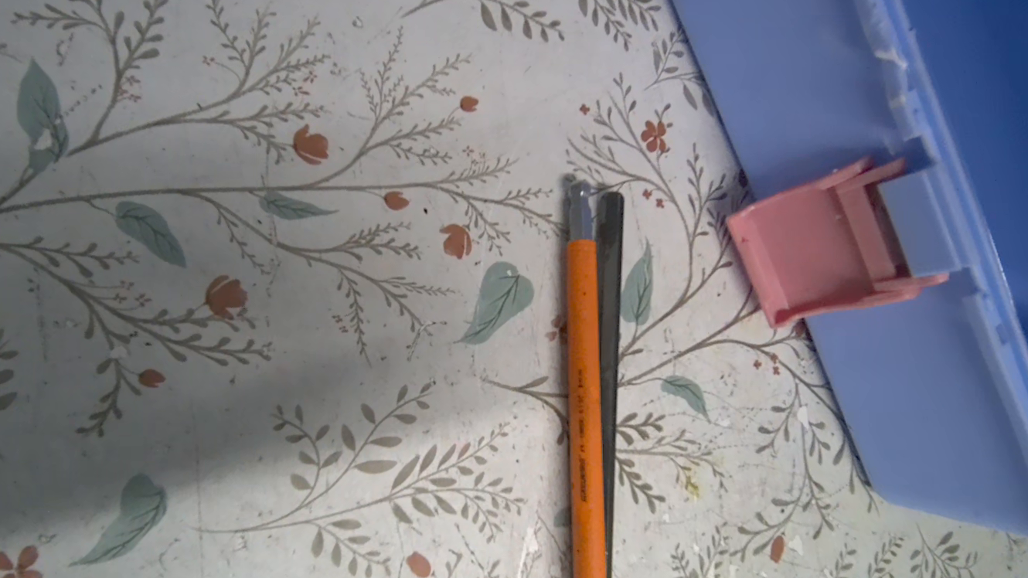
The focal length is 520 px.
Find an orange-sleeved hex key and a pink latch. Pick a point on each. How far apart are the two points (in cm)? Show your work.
Orange-sleeved hex key: pixel (588, 453), depth ≈ 18.3 cm
Pink latch: pixel (822, 252), depth ≈ 19.5 cm
Gap in the image plane ≈ 11.3 cm
Depth gap = 19.5 − 18.3 = 1.2 cm
Total distance = √(gap in the image plane² + depth gap²) = √(11.3² + 1.2²) = 11.4 cm
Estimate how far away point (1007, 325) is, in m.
0.161
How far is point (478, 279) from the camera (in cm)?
18.7
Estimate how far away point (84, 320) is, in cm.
14.9
